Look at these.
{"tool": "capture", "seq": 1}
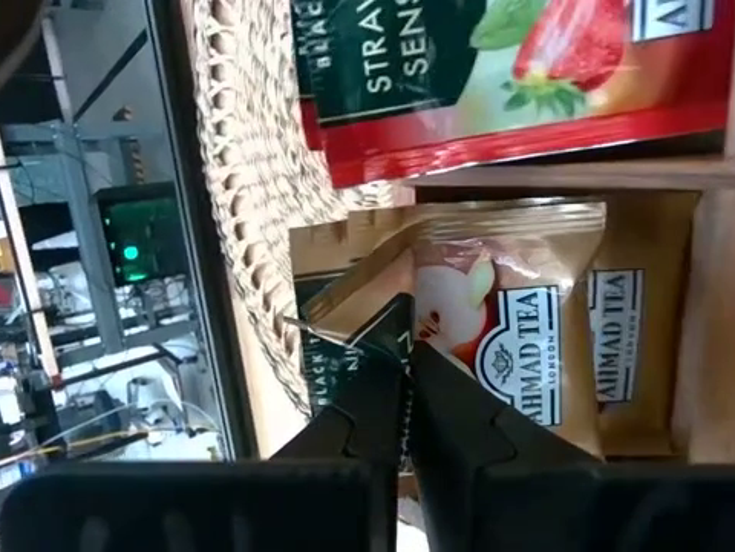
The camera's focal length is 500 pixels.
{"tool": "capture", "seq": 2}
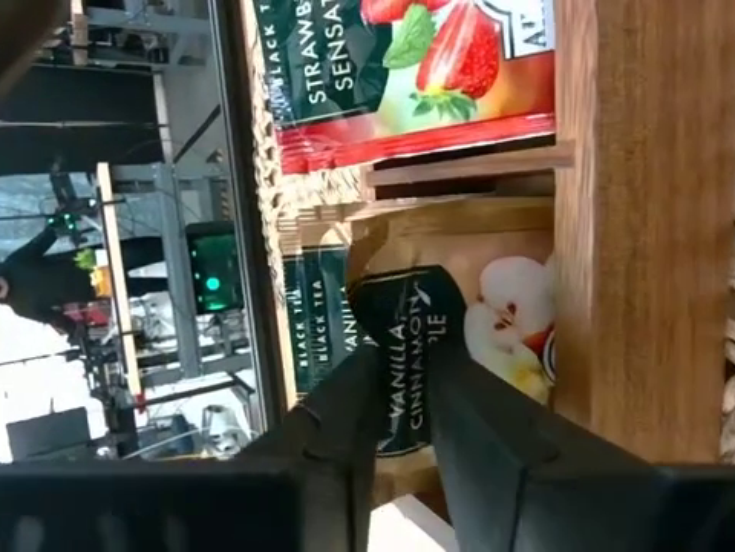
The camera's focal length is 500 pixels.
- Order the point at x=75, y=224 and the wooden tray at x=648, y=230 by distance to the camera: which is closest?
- the wooden tray at x=648, y=230
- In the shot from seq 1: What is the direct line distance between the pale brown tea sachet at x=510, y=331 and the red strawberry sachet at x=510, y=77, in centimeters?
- 5 centimetres
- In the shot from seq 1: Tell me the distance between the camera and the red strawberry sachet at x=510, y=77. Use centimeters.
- 8 centimetres
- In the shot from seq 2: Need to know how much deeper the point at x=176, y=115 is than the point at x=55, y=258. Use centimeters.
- 113 centimetres
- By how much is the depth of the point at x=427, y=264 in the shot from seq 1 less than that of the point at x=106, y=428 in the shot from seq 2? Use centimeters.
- 261 centimetres
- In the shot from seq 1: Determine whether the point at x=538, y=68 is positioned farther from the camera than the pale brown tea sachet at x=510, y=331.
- nope
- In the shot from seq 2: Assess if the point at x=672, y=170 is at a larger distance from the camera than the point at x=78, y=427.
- nope
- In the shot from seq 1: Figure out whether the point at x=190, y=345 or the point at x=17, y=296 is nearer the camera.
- the point at x=17, y=296
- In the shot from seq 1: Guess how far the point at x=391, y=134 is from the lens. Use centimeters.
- 9 centimetres
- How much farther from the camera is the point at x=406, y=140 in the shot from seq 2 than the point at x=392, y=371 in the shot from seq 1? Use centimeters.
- 2 centimetres
